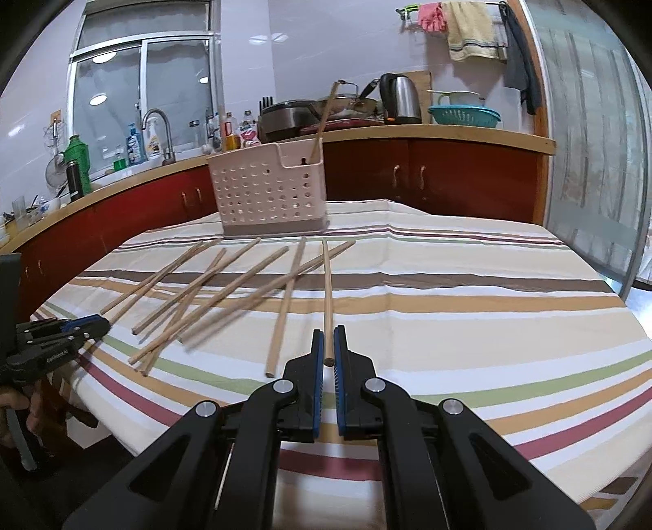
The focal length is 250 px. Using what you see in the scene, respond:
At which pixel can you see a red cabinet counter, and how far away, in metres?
[428, 134], 0.553 metres

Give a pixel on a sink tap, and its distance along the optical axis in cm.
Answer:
[168,144], 104.3 cm

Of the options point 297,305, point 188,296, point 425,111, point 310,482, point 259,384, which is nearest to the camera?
point 310,482

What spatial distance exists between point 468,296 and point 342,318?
11.8 cm

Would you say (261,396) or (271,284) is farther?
(271,284)

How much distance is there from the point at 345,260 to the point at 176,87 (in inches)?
74.04

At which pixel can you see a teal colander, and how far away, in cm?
[465, 114], 65.7 cm

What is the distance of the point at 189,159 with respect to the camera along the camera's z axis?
0.802m

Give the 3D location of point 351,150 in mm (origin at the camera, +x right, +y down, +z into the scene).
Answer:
(80, -408, 746)

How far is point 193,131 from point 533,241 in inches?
71.11

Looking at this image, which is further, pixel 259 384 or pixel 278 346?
pixel 278 346

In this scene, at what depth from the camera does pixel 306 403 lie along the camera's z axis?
73 millimetres

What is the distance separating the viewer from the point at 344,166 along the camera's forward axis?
79.7 centimetres

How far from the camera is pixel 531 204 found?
17.92 inches

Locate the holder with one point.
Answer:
(269, 191)

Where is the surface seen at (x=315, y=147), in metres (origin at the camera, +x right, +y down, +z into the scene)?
(-0.019, -0.199, 0.356)

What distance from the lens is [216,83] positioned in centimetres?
125.5

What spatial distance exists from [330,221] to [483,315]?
0.307 metres

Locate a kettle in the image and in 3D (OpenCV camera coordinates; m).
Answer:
(401, 98), at (0.261, -0.621, 0.688)

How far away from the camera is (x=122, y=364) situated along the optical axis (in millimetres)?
157

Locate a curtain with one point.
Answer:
(590,142)

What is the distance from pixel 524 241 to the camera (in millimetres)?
299

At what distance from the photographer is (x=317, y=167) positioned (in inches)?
13.33
